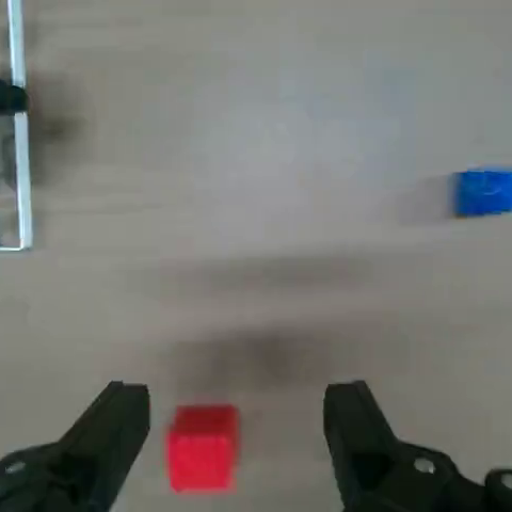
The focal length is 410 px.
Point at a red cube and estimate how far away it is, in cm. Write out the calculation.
Pixel: (201, 446)
Endpoints: (202, 405), (202, 492)
Span in pixels = 492 - 405 = 87 px
True span ~ 6.7 cm
Depth = focal length * true span / span in pixels = 410 * 6.7 / 87 = 31.6 cm
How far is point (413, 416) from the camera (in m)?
0.359
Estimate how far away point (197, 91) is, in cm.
32.8
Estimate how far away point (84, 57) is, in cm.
32.9
